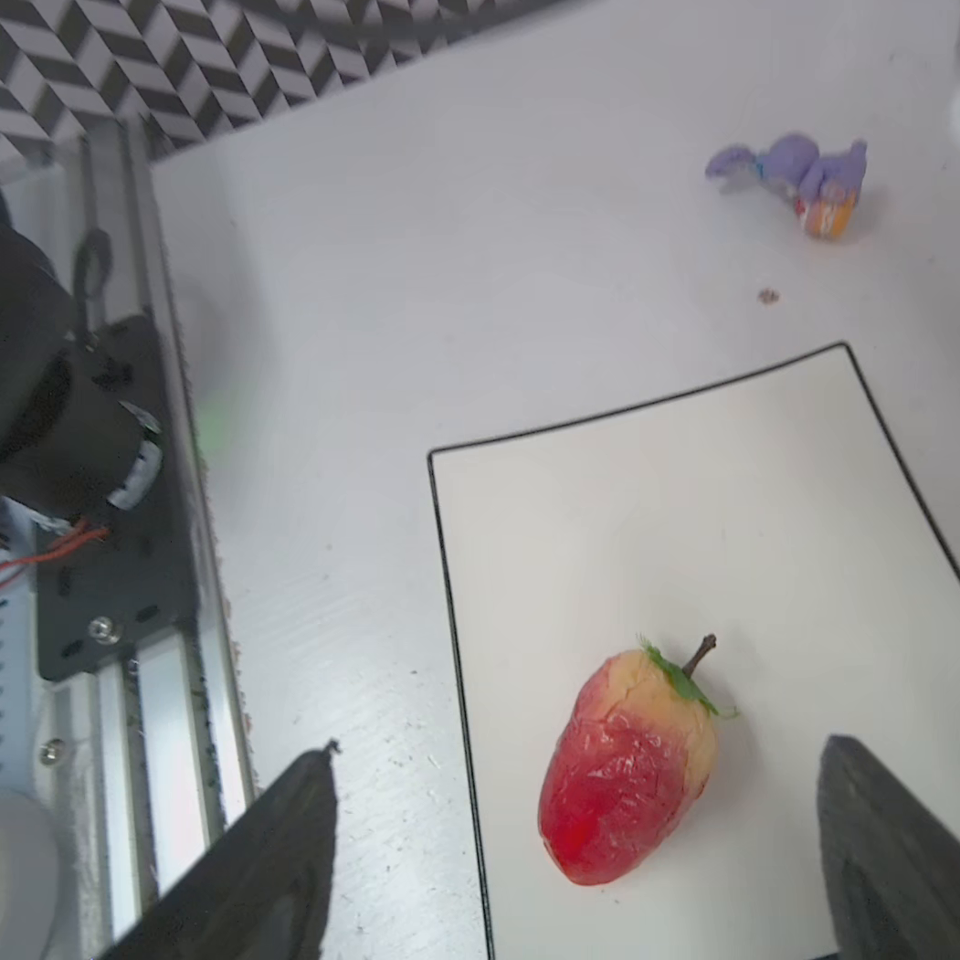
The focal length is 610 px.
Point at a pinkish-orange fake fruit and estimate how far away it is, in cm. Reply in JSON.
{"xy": [636, 752], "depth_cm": 20.6}
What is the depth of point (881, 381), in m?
0.308
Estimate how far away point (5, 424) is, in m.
0.219
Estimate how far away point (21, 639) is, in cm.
29.0
